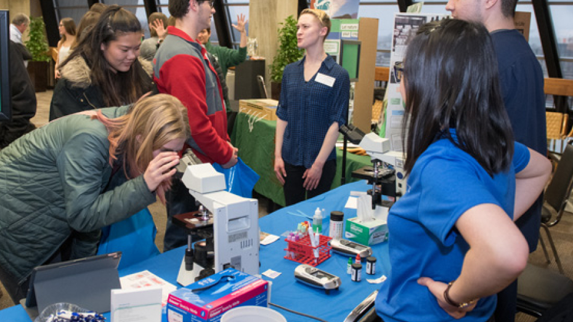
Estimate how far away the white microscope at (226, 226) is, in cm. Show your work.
Opposite edges: (209, 163), (249, 274)
Real span ≈ 35.0 cm
Apparent span = √((249 - 209)² + (274 - 163)²) = 118 px
Focal length ≈ 520 px
Distance = focal length · real span / apparent span = 520 · 35.0 / 118 = 154.2 cm
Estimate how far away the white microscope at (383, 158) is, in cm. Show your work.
Opposite edges: (376, 134), (376, 207)
Real span ≈ 30.5 cm
Apparent span = 207 - 134 = 73 px
Distance = focal length · real span / apparent span = 520 · 30.5 / 73 = 217.3 cm
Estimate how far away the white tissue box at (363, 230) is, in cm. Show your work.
Opposite edges: (344, 230), (387, 233)
Real span ≈ 16.9 cm
Apparent span = √((387 - 344)² + (233 - 230)²) = 43 px
Distance = focal length · real span / apparent span = 520 · 16.9 / 43 = 204.4 cm
